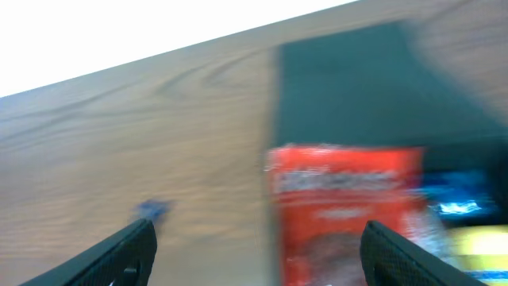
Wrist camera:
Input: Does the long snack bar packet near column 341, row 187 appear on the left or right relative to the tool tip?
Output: Looks like right.
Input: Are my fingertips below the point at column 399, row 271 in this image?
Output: No.
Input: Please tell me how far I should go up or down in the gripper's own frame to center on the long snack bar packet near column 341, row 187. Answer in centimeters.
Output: It's 5.0 cm down.
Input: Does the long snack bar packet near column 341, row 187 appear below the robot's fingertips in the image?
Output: No.
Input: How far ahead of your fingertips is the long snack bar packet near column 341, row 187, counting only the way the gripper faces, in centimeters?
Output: It's 9.9 cm.
